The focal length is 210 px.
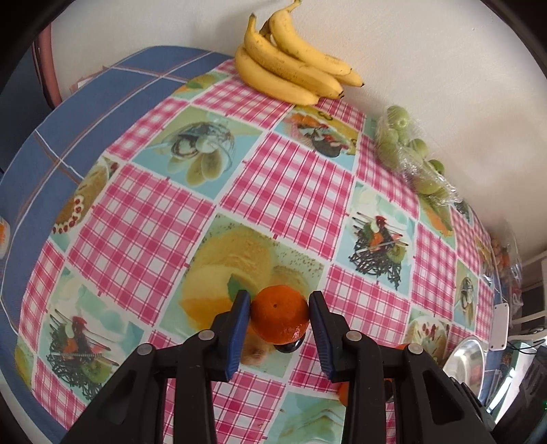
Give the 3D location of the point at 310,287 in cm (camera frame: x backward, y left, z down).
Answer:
(-18.8, -3.1, 4.4)

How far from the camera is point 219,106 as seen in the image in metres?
0.237

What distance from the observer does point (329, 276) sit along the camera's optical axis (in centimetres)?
19.7

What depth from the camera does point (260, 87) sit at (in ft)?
0.851

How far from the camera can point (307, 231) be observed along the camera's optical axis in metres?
0.206

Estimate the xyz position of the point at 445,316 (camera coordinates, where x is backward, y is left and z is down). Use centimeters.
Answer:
(-22.5, -25.3, 11.4)

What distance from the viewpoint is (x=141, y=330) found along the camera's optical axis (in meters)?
0.135

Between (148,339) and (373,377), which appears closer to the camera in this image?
(373,377)

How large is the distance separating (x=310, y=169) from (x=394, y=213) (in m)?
0.129

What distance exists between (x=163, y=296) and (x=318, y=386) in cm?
15.9

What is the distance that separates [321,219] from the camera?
0.215 m

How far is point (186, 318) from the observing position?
0.495 ft

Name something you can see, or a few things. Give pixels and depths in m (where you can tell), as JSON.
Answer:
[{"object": "orange tangerine", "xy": [279, 316], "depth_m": 0.109}, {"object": "plate", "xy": [467, 362]}, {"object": "dark plum", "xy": [291, 346]}]

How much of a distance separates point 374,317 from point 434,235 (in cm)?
18.6

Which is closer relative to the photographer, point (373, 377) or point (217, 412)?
point (373, 377)

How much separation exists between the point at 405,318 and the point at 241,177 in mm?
247

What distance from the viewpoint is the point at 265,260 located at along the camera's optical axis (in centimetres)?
18.5

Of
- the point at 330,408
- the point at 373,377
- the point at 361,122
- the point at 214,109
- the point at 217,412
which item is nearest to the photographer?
the point at 373,377
